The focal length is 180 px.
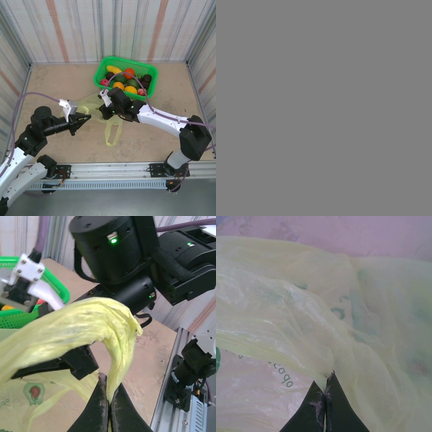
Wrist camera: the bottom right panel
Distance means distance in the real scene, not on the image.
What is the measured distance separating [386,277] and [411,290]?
43 millimetres

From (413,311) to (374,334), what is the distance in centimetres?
6.8

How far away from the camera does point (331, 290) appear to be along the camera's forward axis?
29.1cm

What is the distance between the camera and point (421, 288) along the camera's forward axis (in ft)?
0.87

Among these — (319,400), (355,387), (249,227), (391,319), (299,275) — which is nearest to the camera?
(319,400)

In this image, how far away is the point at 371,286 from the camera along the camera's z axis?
0.930 feet

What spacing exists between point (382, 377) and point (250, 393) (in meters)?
0.19

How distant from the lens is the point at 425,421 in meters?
0.21

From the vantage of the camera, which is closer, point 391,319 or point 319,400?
point 319,400

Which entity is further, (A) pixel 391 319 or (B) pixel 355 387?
(A) pixel 391 319

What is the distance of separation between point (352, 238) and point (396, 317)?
168mm

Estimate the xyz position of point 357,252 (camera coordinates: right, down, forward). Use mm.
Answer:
(58, -125, 308)

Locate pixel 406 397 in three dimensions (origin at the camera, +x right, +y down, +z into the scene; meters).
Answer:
(0.104, 0.093, 0.222)

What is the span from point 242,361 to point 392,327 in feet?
0.78

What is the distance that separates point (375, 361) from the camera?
0.794 ft

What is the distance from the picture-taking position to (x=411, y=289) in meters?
0.27

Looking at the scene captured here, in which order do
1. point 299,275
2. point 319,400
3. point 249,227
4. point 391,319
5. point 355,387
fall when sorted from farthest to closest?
point 249,227
point 299,275
point 391,319
point 355,387
point 319,400

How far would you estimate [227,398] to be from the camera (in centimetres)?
27.0

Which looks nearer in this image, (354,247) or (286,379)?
(286,379)

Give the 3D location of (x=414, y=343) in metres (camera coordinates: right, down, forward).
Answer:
(0.124, 0.028, 0.243)

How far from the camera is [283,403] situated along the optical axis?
0.25 m

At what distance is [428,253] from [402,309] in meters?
0.10

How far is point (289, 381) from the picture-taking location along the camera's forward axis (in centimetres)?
25.3
